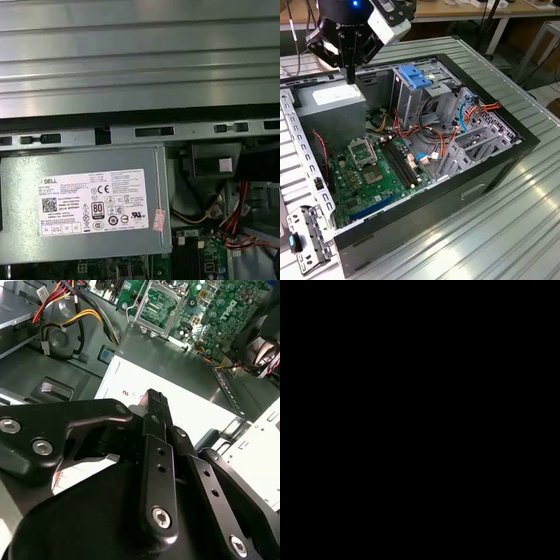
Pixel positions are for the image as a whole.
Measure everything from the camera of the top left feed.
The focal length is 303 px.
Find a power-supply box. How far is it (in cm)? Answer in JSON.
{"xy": [83, 205], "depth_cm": 21.6}
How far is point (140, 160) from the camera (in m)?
0.218
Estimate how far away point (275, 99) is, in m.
0.386
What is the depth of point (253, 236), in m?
0.338
